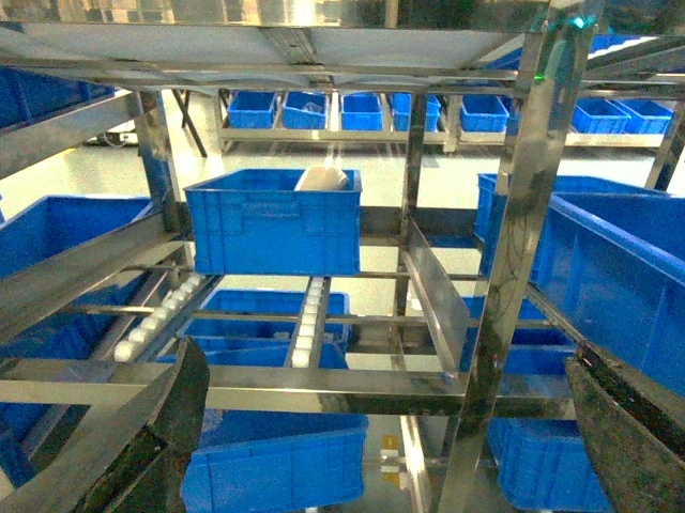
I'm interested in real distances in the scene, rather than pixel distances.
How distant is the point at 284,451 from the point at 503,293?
1.632 feet

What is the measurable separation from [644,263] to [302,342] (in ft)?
1.411

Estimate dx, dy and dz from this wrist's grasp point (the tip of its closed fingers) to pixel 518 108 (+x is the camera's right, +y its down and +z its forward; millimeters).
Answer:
(130, -154, 259)

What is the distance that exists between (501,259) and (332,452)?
20.26 inches

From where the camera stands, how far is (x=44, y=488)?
0.064 metres

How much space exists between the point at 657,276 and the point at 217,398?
0.514 metres

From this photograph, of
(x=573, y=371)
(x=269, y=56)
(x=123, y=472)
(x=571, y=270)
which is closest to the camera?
(x=123, y=472)

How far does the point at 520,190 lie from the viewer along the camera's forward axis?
373 mm

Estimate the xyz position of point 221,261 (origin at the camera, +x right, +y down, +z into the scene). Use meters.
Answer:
(-0.245, -0.007, 0.807)

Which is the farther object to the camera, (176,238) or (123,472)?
(176,238)

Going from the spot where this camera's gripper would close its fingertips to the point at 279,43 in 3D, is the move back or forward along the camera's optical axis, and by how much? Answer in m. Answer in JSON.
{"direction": "forward", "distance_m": 0.317}

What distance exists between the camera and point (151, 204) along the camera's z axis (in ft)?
3.995

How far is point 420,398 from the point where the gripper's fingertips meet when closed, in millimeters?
433

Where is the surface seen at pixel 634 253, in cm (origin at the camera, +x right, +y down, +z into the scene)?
(31.3, -1.2, 47.7)

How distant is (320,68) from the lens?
0.568 metres

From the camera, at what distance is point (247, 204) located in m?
0.767

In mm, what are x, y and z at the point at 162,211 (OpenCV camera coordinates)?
(-510, -146, 1157)

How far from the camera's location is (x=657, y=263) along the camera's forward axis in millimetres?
442

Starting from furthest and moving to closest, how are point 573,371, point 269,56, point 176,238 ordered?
1. point 176,238
2. point 269,56
3. point 573,371

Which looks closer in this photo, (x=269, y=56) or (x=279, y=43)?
(x=279, y=43)

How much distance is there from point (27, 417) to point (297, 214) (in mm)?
603

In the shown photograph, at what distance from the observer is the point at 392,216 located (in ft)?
3.947

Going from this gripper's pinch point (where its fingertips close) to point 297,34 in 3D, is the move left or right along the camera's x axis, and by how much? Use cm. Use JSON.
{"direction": "left", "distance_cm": 5.7}

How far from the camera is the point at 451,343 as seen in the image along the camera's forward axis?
62.2 centimetres

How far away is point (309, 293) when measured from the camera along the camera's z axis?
76.7cm

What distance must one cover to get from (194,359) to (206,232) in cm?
74.2

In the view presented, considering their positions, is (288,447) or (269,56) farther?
(288,447)
